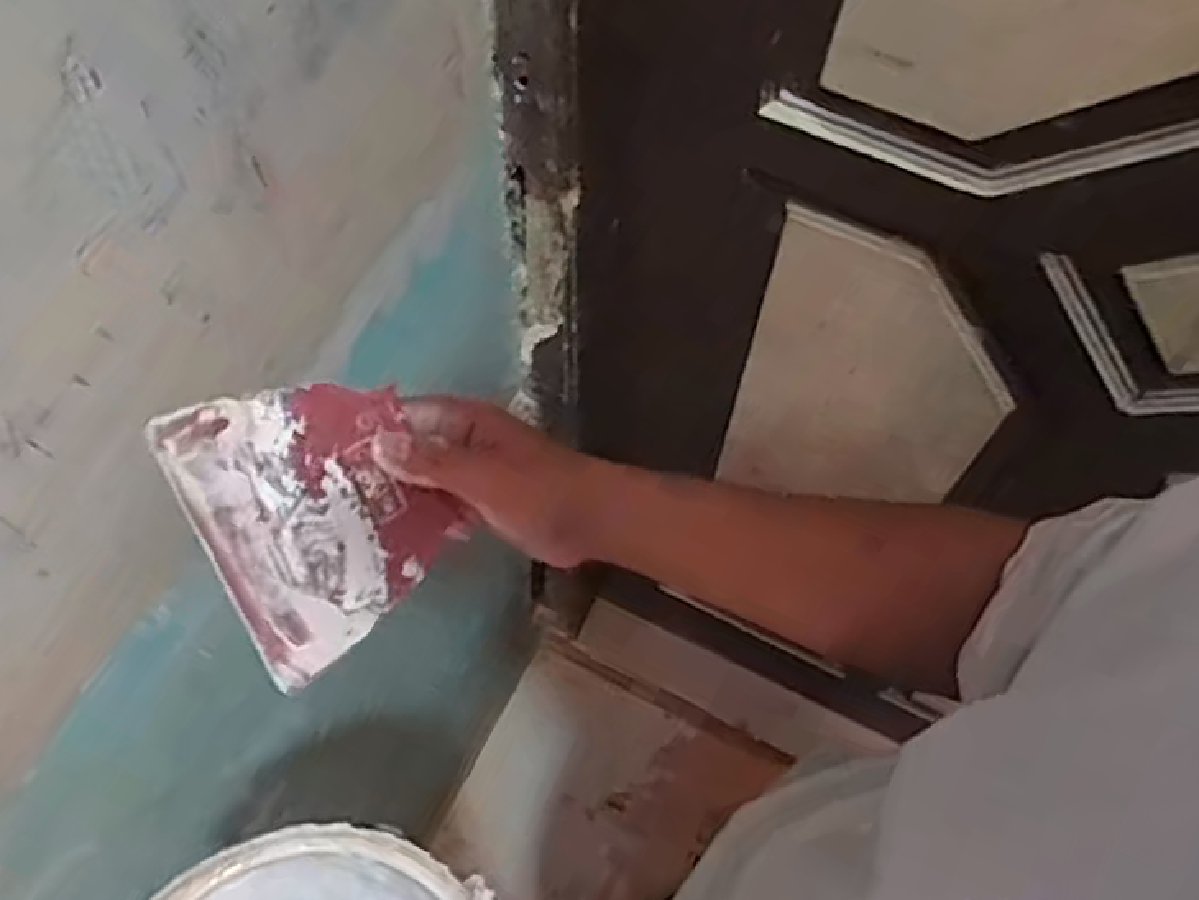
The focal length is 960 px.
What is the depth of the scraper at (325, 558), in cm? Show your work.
Endpoints: (166, 413), (309, 685)
True size ≈ 13.6 cm
Apparent size = √((309 − 166)² + (685 − 413)²) = 307 px
Distance = focal length × true size / apparent size = 960 × 13.6 / 307 = 42.5 cm
